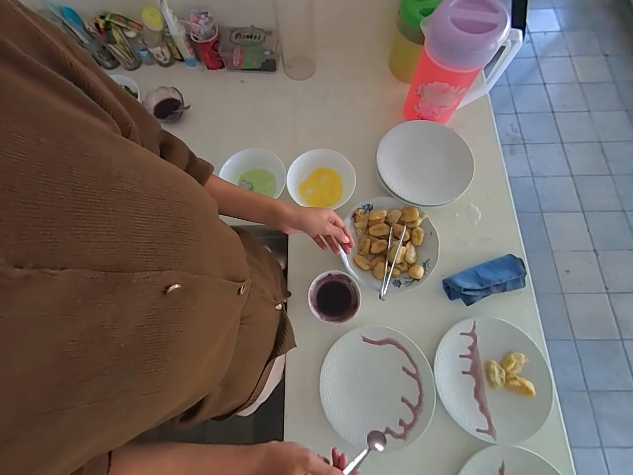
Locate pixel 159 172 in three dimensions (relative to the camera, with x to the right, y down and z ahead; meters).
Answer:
(-0.134, -0.056, 0.230)

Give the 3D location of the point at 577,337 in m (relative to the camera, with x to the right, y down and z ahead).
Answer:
(1.253, 0.481, 1.285)

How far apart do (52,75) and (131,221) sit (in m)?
0.109

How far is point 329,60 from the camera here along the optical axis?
751 mm

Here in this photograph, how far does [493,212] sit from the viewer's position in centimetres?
60.6

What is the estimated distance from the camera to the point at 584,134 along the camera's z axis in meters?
1.623

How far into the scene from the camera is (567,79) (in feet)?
5.782

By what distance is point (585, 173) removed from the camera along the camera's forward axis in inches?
60.36

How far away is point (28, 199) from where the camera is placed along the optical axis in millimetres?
158

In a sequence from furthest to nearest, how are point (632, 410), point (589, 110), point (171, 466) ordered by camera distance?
point (589, 110) > point (632, 410) > point (171, 466)

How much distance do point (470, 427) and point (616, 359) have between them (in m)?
1.406

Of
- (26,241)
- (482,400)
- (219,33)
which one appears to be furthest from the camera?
(219,33)

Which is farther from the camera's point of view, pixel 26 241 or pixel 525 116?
pixel 525 116

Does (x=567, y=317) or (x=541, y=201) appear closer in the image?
(x=567, y=317)

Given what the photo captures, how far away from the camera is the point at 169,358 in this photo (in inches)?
8.40

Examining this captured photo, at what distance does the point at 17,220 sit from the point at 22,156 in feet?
0.131

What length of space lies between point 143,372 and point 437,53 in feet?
2.094

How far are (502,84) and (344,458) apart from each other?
221.3 cm

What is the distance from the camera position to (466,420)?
0.477m

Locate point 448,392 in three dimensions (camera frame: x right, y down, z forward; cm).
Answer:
(24.2, 28.4, 49.0)

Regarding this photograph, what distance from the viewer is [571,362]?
123.8 centimetres

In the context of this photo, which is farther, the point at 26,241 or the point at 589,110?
the point at 589,110

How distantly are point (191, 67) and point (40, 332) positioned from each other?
81.7cm
